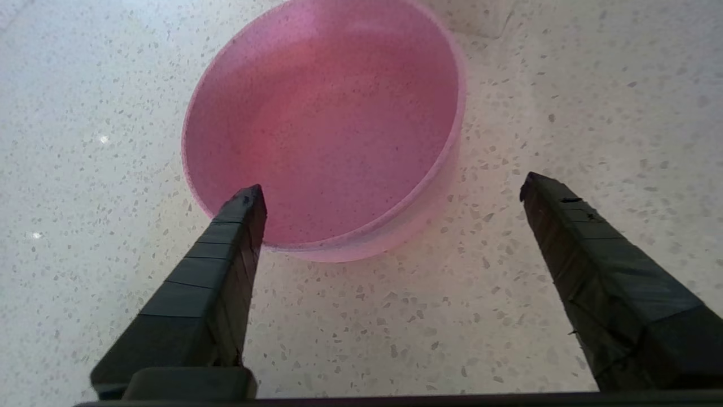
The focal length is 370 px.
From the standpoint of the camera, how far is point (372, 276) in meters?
0.166

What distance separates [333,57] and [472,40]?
7.7cm

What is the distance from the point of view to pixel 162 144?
236mm

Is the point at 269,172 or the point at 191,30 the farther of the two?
the point at 191,30

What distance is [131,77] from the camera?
268mm

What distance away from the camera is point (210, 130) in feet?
0.577

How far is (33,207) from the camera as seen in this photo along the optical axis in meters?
0.245

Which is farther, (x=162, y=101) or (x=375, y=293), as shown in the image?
(x=162, y=101)

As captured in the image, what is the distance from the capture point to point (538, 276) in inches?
5.83

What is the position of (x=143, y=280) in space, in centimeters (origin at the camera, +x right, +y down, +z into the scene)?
(-12.1, 4.0, 20.3)

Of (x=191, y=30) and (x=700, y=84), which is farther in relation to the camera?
(x=191, y=30)

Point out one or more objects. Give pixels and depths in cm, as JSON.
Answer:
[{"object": "bowl", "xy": [322, 130], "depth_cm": 19.5}]

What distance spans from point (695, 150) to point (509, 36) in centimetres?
9.9

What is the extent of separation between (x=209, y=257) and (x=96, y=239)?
178 millimetres

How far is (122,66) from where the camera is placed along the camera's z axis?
0.276 meters

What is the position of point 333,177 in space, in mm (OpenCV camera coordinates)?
(-14, -16, 185)

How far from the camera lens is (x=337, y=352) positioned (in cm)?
15.8

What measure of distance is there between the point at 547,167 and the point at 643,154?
0.038m
